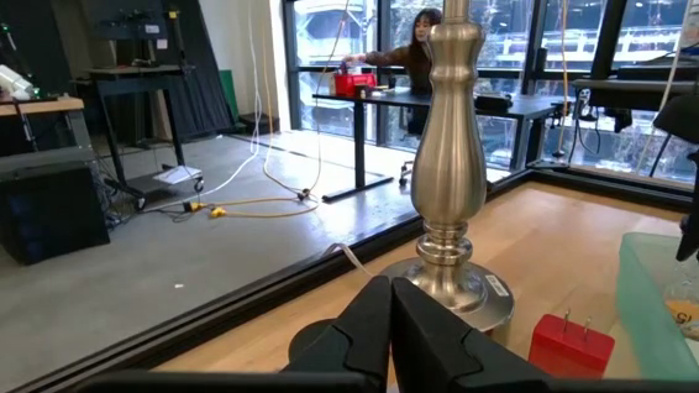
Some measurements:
vertical aim offset for the red plug block at (x=569, y=349), gripper frame:
Down: 11.2 cm
the red plug block at (x=569, y=349) left-right relation to gripper:
Right
approach-axis distance from the fingertips to the red plug block at (x=569, y=349):
12.3 cm
